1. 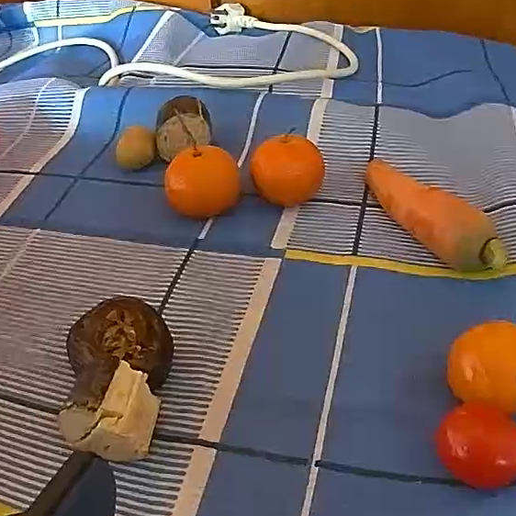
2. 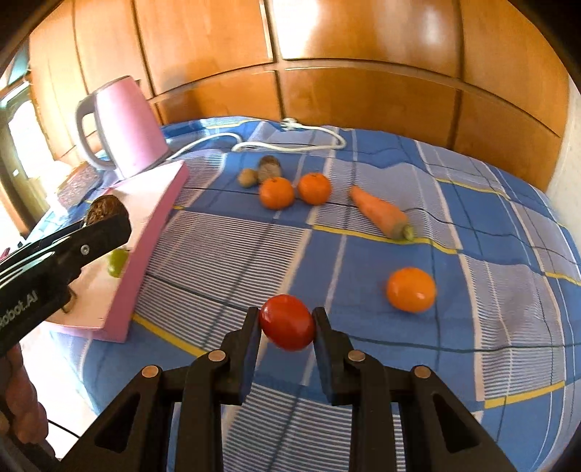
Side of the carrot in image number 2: right.
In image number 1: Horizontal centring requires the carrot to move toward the left.
